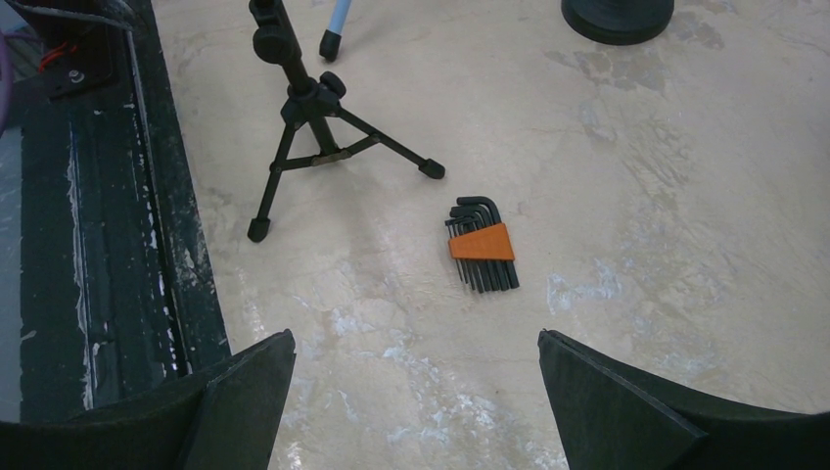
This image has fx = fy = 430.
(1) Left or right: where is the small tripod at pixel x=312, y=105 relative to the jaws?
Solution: left
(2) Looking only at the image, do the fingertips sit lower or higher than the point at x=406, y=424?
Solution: higher
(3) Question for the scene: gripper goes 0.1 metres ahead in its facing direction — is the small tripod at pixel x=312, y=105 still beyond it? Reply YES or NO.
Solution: YES
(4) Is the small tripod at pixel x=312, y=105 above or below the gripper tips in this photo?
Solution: above
